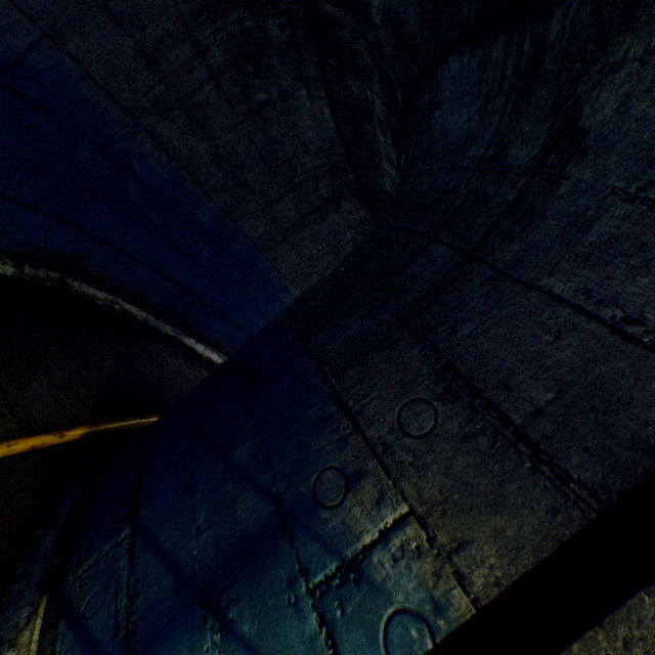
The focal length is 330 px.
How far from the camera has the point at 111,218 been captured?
2.88 m

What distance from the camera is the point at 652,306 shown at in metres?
0.78

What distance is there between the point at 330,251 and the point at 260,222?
43.5 inches

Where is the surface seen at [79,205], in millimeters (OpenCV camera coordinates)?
(-1983, -977, 2617)

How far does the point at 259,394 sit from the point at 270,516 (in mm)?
473

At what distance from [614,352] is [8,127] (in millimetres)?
2971

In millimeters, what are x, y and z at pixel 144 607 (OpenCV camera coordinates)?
(-586, 897, 1050)

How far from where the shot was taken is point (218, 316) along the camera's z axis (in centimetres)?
439

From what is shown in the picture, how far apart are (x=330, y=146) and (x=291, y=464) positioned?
3.26 metres

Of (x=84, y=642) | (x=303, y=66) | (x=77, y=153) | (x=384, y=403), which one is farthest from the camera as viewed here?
(x=303, y=66)

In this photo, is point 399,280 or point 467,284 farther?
point 399,280

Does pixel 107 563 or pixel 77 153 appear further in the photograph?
pixel 77 153

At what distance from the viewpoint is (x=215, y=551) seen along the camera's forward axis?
1033 millimetres

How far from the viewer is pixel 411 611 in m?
0.72

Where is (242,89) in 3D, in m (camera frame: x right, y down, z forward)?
(-0.71, -1.96, 2.70)

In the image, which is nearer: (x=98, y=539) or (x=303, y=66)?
(x=98, y=539)

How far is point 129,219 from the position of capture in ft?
9.82

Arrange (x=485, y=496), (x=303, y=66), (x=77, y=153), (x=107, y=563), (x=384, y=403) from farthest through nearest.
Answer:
(x=303, y=66), (x=77, y=153), (x=107, y=563), (x=384, y=403), (x=485, y=496)

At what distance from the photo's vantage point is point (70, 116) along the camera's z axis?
6.76 feet

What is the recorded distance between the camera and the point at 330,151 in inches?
135

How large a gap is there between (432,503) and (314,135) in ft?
11.2

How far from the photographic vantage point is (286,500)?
1005 millimetres

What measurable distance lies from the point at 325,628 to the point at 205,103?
3.29 m
